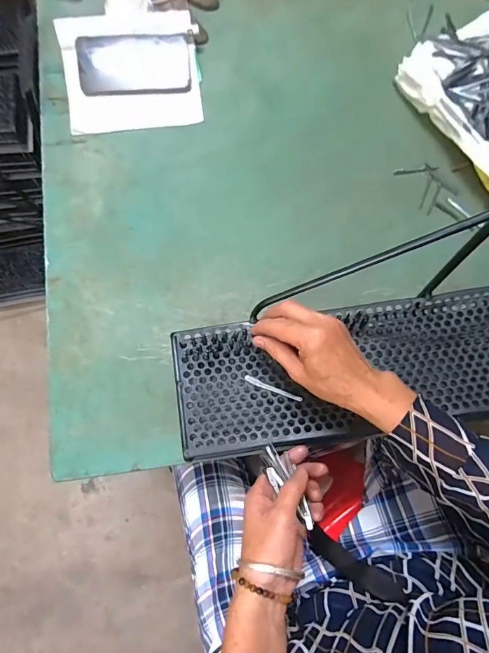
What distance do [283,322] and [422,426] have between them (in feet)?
0.512

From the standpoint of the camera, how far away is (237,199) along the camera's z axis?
0.592 m

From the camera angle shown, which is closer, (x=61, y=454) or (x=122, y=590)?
(x=61, y=454)

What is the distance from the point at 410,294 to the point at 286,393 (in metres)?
0.240

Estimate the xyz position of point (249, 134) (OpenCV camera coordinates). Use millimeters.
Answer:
(10, -268, 619)

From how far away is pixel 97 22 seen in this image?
0.671 meters

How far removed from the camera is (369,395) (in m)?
0.348

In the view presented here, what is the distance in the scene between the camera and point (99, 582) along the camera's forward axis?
37.12 inches

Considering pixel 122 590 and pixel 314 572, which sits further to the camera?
pixel 122 590

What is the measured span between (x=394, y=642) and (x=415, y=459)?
5.80 inches

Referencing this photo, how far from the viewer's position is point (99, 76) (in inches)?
26.16

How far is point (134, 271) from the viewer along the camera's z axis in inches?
21.95

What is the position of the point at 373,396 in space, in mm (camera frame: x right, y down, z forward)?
(117, 66, 347)

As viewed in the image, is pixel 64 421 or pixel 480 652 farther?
pixel 64 421

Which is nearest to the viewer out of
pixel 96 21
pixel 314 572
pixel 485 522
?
pixel 485 522

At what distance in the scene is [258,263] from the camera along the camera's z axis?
564 mm

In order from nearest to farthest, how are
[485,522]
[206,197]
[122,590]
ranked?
[485,522], [206,197], [122,590]

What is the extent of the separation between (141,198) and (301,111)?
0.870ft

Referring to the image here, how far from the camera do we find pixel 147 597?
0.942 metres

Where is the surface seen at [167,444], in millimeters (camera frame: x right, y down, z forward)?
(-96, 151, 477)

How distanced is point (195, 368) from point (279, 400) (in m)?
0.101

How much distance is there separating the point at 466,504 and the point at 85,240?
554 mm

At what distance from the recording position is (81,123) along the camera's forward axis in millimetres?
651
